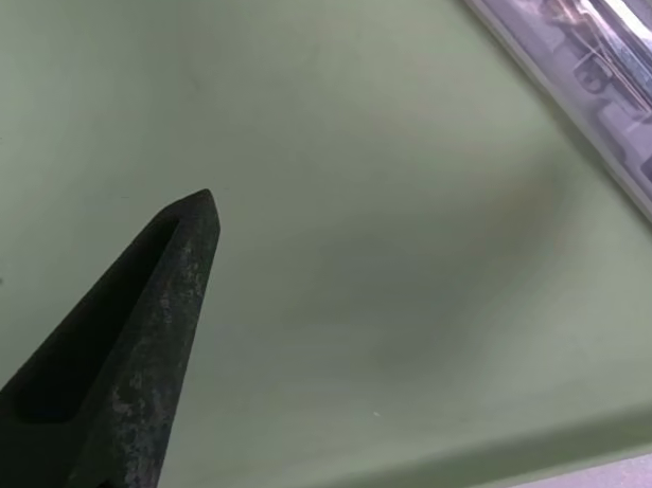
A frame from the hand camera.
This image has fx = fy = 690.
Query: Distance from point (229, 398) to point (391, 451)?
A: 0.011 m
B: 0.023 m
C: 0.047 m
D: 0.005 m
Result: C
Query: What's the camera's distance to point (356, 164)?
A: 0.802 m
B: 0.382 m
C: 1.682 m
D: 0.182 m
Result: D
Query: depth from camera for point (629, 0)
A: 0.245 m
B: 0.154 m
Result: B
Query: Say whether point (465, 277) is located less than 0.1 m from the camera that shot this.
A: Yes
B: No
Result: B
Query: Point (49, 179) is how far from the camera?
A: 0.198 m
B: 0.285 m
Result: A
